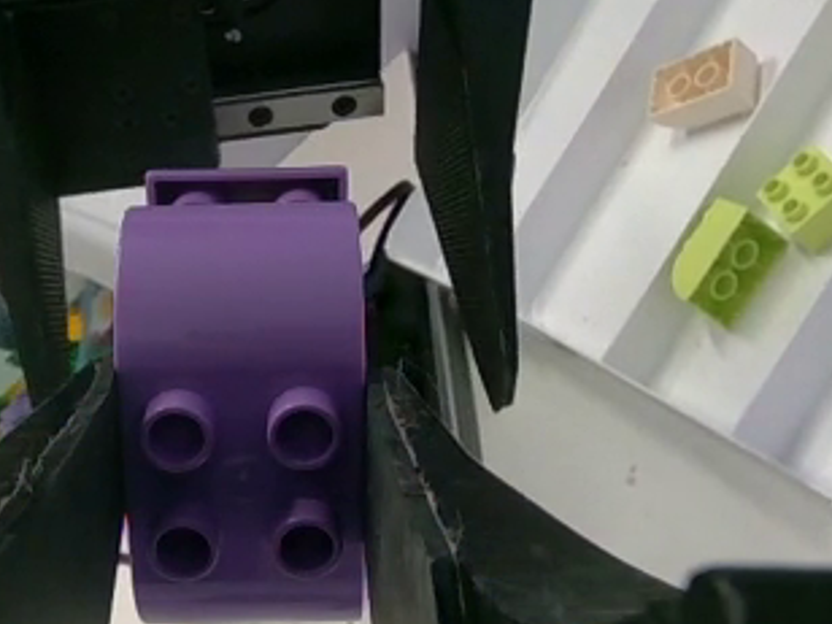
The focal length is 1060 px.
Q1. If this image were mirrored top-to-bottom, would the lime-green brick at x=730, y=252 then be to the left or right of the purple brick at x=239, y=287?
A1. Right.

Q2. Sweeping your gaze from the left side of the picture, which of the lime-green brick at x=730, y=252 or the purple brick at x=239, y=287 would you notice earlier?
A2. The purple brick.

